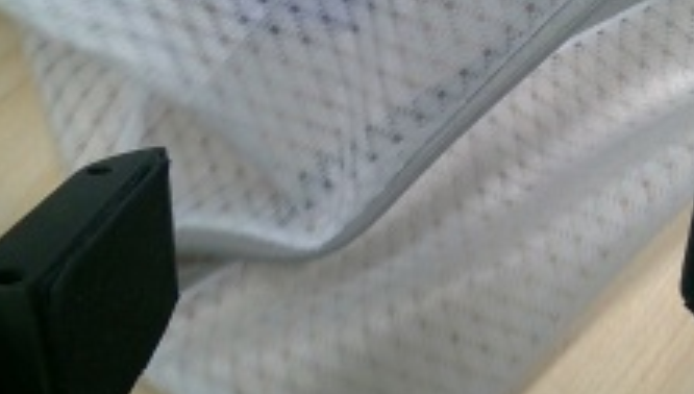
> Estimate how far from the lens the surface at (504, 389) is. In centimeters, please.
Approximately 16.2 cm
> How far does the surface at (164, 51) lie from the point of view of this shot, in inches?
Approximately 6.4 in
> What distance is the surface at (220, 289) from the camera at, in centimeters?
Approximately 16.6 cm
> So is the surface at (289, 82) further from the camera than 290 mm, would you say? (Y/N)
N
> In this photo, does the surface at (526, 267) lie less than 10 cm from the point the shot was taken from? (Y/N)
N
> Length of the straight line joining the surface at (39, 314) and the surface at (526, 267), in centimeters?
Approximately 12.4 cm
